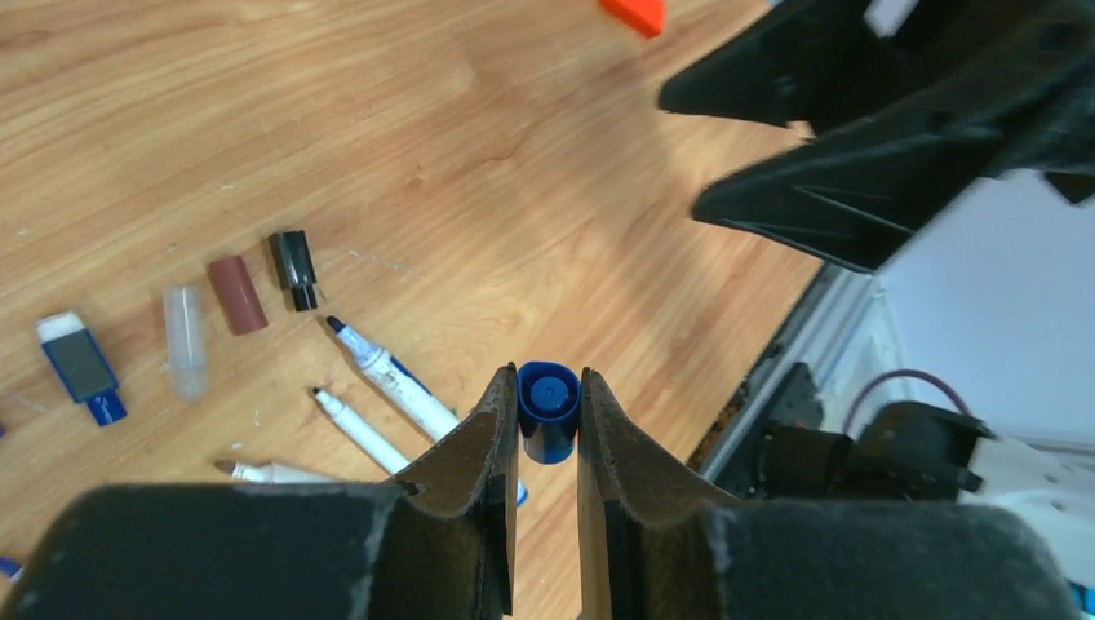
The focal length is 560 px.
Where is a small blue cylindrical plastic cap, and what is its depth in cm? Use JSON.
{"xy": [548, 411], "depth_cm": 12.6}
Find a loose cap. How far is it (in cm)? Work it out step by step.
Pixel: (238, 295)
Opposite edges: (221, 257), (251, 333)
Span in pixels = sqrt((251 - 221)^2 + (333 - 257)^2) = 82 px
Real span ≈ 3.1 cm
Depth = focal length * real span / span in pixels = 560 * 3.1 / 82 = 21.2 cm
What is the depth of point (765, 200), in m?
0.204
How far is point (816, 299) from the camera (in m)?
0.553
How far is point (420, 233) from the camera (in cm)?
27.7
